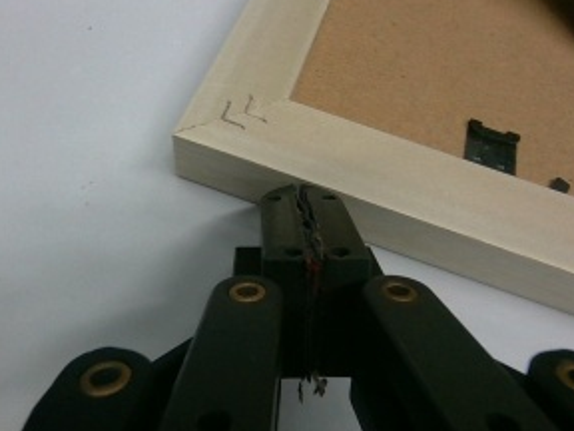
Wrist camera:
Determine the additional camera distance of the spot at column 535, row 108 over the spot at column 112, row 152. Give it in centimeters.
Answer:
Roughly 3.5cm
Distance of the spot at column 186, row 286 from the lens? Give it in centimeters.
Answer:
Roughly 10.5cm
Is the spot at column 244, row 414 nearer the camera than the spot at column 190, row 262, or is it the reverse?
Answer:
The spot at column 244, row 414
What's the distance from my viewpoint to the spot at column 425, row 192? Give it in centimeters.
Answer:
Roughly 11.6cm
